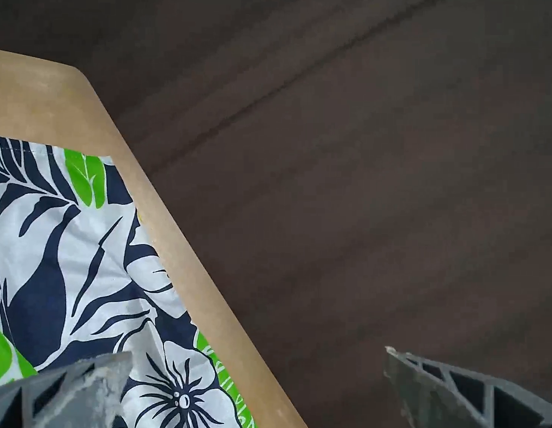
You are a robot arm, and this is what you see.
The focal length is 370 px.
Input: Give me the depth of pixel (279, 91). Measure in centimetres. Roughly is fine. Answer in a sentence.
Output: Pixel (279, 91) appears at a camera distance of 89 centimeters.
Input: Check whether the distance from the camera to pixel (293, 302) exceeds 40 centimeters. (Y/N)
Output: Y.
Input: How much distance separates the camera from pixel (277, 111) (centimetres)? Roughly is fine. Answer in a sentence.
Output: The depth of pixel (277, 111) is 90 centimeters.
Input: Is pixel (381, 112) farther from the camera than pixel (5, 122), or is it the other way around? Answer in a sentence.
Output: Out of pixel (381, 112) and pixel (5, 122), the one further from the camera is pixel (381, 112).
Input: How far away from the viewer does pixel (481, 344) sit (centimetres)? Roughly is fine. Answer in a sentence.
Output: Pixel (481, 344) has a depth from the camera of 96 centimeters.
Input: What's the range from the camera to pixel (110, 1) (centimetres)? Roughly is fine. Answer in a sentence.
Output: The image puts pixel (110, 1) at a depth of 86 centimeters.
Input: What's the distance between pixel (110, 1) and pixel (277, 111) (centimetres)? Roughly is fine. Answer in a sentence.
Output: The vector from pixel (110, 1) to pixel (277, 111) has a length of 49 centimeters.
